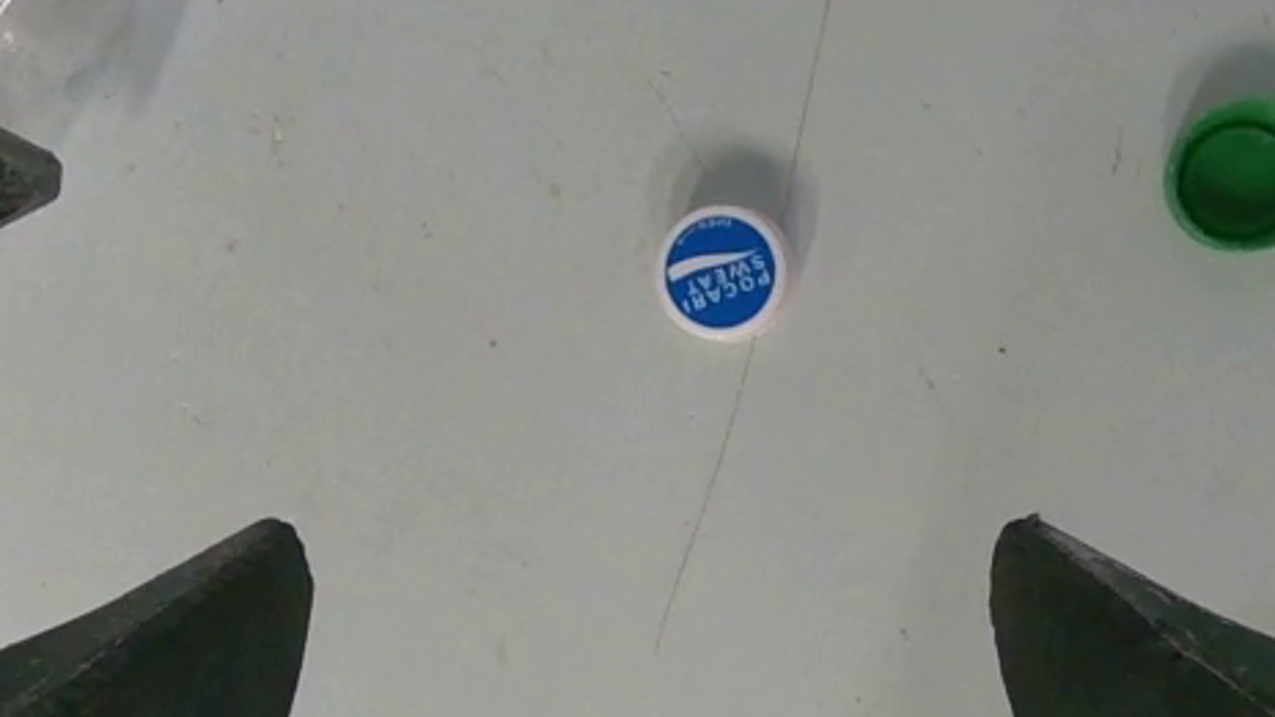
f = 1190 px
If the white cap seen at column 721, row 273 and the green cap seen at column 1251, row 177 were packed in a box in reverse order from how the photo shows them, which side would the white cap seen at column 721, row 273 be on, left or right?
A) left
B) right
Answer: B) right
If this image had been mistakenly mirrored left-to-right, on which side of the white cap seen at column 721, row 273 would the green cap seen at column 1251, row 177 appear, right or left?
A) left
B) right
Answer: A) left
